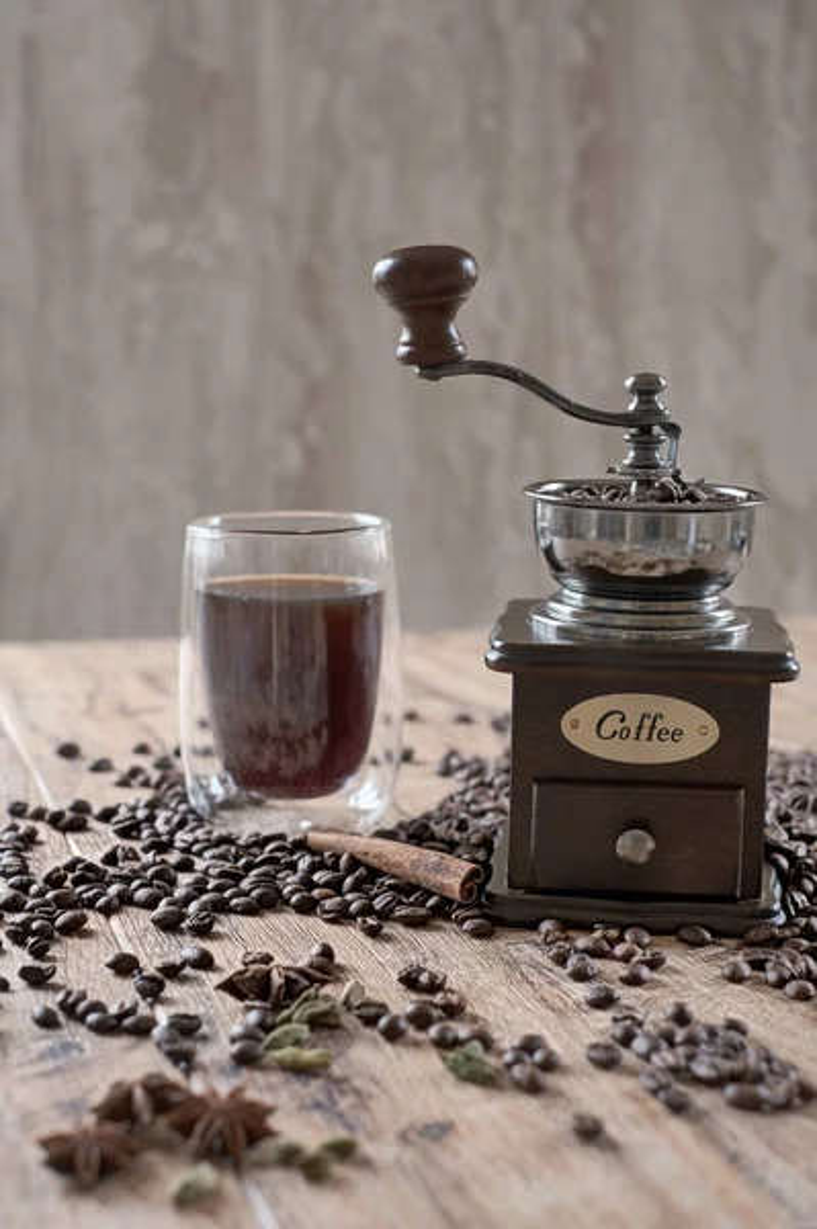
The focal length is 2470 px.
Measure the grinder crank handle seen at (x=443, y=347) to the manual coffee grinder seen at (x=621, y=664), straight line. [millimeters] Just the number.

111

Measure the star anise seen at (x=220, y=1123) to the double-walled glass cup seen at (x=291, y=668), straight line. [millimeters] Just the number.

256

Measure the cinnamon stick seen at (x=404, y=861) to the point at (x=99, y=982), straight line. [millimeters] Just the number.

120

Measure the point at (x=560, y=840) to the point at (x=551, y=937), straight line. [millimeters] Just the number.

35

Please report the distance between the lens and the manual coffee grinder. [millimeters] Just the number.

744

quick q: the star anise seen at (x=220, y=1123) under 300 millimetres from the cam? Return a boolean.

false

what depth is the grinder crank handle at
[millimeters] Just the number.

756

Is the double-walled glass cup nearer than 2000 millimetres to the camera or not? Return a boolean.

true

